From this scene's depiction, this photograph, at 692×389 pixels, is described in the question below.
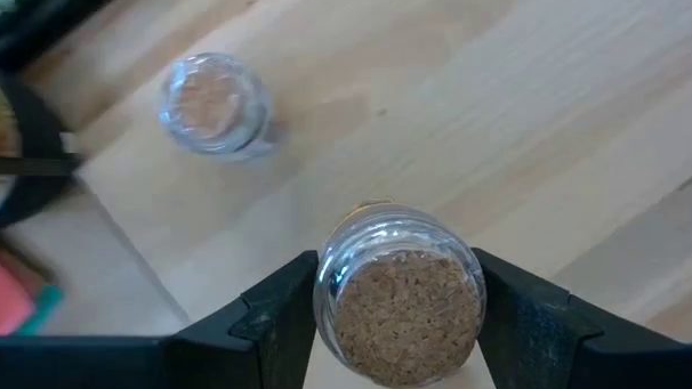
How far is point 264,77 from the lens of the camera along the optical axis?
19.5 cm

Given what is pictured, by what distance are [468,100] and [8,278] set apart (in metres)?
0.30

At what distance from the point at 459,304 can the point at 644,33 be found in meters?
0.20

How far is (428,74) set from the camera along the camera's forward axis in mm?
190

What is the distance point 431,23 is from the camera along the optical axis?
7.45 inches

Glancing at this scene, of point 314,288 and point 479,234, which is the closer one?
point 314,288

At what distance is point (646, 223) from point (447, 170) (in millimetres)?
149

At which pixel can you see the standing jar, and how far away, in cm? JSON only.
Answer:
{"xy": [214, 105], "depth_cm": 14.1}

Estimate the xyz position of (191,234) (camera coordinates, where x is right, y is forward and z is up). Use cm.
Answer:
(-8.3, 20.0, -2.2)

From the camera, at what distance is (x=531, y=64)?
0.19 meters

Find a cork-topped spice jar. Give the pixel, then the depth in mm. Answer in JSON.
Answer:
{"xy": [400, 307], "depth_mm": 77}

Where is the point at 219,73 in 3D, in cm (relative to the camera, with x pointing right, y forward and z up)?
(-4.7, 14.0, 4.5)

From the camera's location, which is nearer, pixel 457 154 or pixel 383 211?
pixel 383 211

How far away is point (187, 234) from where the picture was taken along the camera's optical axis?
7.88 inches

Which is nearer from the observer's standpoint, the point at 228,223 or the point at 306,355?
the point at 306,355

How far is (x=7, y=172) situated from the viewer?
0.18 metres

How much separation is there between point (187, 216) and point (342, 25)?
0.13 m

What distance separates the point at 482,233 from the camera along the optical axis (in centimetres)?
19.0

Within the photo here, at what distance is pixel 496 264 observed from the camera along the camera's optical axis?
3.53 inches
